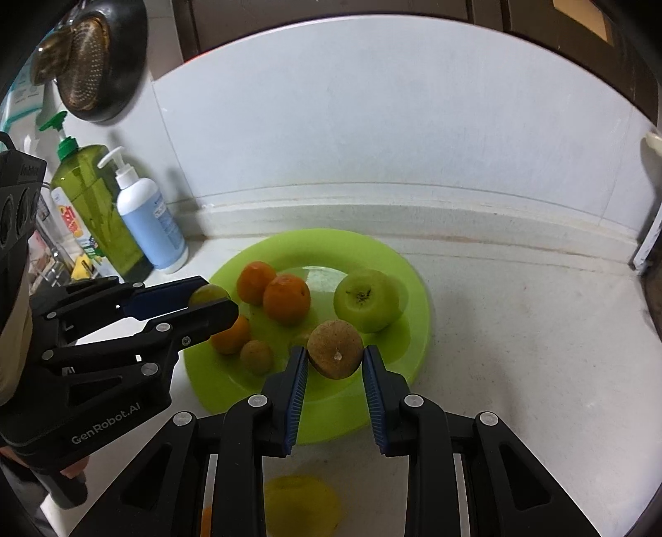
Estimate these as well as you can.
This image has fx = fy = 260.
Is the claim 'the soap bottle at [143, 211] is nearer the camera than the yellow fruit at [300, 493]' true? No.
When the wrist drifts left in the image from above the soap bottle at [143, 211], is it going away from or toward the yellow fruit at [300, 493]? Away from.
Listing the brown rough-skinned fruit at [334, 347] and the soap bottle at [143, 211] by position from left to right, someone accidentally reversed the order. Which ended up first, the soap bottle at [143, 211] or the brown rough-skinned fruit at [334, 347]? The brown rough-skinned fruit.
If you slide a sheet of paper down over the printed photo from its top edge, which of the brown rough-skinned fruit at [334, 347] or the soap bottle at [143, 211] gets hidden first? The soap bottle.
With two side-by-side cameras at this spot, which would have the smaller pixel offset between views: the soap bottle at [143, 211] or the brown rough-skinned fruit at [334, 347]? The soap bottle.
Suppose the wrist-camera picture is spun 180 degrees. Of the yellow fruit at [300, 493] or the brown rough-skinned fruit at [334, 347], which ends up closer to the image's bottom? The brown rough-skinned fruit.
